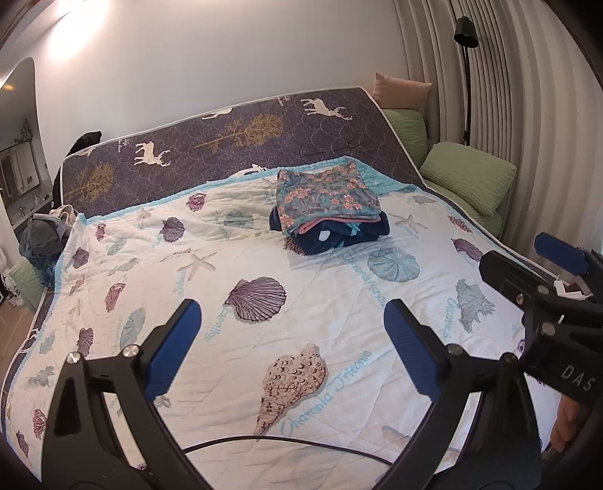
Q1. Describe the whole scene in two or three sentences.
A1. A bed is covered with a white, seashell-printed quilt, and a stack of folded fabric sits on it toward the back. Behind it is a dark panel with white animals and golden trees, with green and pink cushions and pale curtains to the right. Dark gripper parts with blue pads frame the lower part of the view.

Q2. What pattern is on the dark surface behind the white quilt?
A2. It has white running animals and golden trees on a dark background.

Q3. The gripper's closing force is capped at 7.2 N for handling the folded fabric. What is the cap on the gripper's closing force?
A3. 7.2 N

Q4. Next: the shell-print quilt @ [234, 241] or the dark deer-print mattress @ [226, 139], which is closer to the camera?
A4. The shell-print quilt is closest.

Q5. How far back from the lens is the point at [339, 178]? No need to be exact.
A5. Roughly 21 in from the viewpoint.

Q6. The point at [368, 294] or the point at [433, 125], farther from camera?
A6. My answer is the point at [433, 125].

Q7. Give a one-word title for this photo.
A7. Bedroom

